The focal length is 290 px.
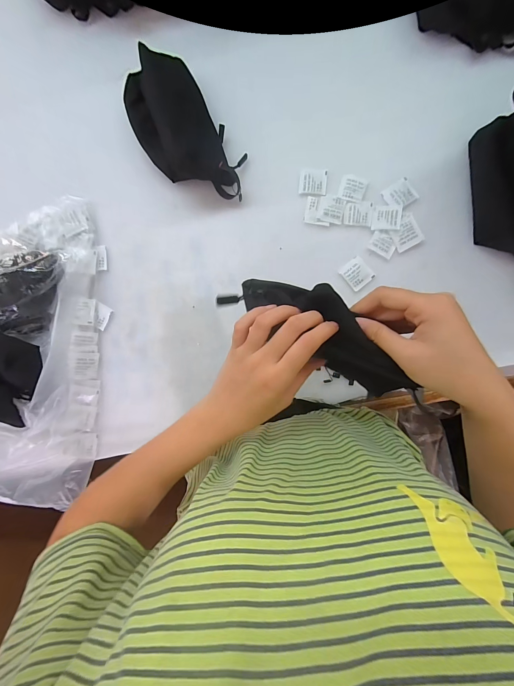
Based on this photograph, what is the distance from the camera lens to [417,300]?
226mm

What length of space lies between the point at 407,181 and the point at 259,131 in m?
0.24

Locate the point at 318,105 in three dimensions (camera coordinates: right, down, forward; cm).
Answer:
(9.5, -36.7, 44.9)

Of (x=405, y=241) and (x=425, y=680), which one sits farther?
(x=405, y=241)

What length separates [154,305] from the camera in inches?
18.11

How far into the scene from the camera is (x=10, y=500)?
0.42 m

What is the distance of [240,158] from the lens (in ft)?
1.44

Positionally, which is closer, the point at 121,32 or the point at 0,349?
the point at 0,349

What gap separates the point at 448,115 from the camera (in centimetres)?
42.4

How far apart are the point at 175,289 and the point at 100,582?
357 mm

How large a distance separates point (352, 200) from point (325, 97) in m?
0.17

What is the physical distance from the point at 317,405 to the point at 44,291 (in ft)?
1.40

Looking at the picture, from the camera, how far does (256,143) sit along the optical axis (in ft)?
1.47

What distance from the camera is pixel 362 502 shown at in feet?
0.69

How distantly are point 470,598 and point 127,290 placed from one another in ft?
1.63

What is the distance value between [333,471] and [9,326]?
47.5 centimetres

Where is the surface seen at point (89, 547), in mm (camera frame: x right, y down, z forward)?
(-151, 184, 262)

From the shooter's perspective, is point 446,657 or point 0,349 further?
point 0,349

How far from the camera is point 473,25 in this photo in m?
0.42

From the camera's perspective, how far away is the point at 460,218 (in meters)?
0.42

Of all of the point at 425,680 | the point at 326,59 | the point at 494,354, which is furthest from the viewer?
the point at 326,59

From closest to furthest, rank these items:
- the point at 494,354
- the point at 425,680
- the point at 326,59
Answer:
the point at 425,680 → the point at 494,354 → the point at 326,59

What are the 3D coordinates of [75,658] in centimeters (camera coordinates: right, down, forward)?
(-11.0, 19.0, 17.5)
